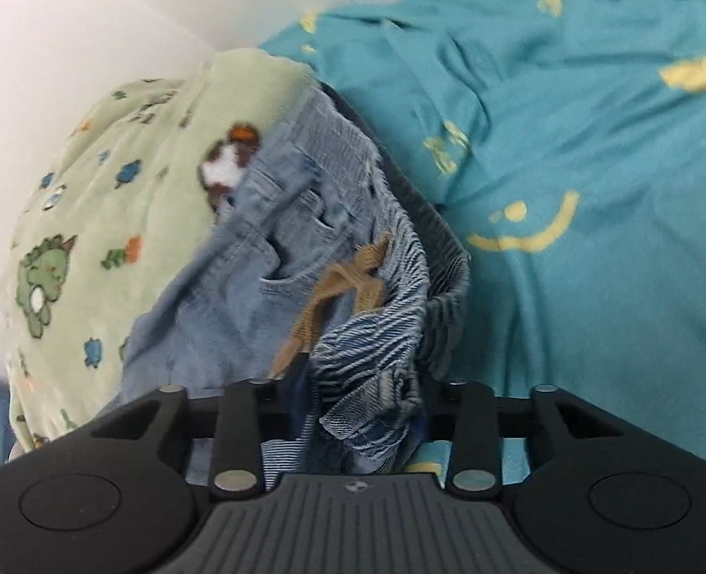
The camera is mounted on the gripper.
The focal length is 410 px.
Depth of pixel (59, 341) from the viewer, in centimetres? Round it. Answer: The depth is 51 centimetres.
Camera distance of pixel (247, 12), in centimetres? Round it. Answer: Somewhere near 68 centimetres.
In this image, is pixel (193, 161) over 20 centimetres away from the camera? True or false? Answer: True.
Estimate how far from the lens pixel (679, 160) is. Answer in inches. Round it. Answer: Pixel (679, 160) sits about 5 inches away.
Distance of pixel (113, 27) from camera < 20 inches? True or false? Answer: False.
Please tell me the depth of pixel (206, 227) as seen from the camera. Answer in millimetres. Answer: Roughly 422 millimetres from the viewpoint.
